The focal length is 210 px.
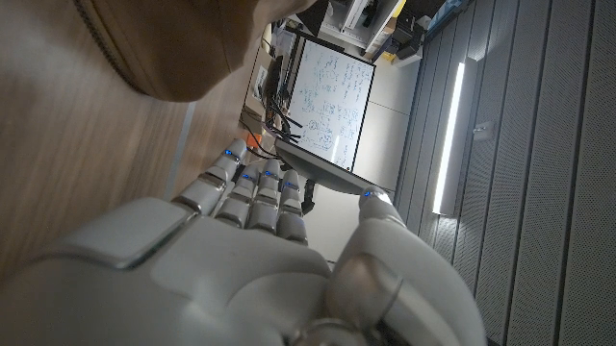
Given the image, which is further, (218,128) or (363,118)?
(363,118)

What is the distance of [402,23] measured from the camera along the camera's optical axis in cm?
206.7

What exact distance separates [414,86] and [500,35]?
91.1cm

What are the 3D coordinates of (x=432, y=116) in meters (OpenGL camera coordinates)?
(1.320, 0.583, -2.187)

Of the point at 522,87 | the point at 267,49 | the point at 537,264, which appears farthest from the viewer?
the point at 522,87

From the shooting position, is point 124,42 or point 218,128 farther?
point 218,128

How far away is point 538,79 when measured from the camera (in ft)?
4.36

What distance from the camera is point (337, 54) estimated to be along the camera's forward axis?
212.2 centimetres

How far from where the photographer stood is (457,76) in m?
1.77

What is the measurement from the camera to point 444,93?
2.10 meters

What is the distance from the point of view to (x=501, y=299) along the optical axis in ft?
4.25

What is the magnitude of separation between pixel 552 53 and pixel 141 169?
2090 millimetres

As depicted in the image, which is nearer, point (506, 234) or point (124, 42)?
point (124, 42)

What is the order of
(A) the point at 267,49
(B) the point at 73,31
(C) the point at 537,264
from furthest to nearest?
(C) the point at 537,264, (A) the point at 267,49, (B) the point at 73,31

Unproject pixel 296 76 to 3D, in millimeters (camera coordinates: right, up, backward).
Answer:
(-67, 915, -2069)

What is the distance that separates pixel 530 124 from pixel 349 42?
1624 mm

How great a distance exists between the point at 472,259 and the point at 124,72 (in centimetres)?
199.8

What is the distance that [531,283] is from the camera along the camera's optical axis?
1177 mm

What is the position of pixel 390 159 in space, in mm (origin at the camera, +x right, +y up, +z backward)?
(1016, 208, -2504)

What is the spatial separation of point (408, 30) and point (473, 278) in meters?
2.08

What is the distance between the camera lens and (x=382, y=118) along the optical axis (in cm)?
247.7

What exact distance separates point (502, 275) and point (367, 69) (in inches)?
73.87

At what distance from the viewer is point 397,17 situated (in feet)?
6.59
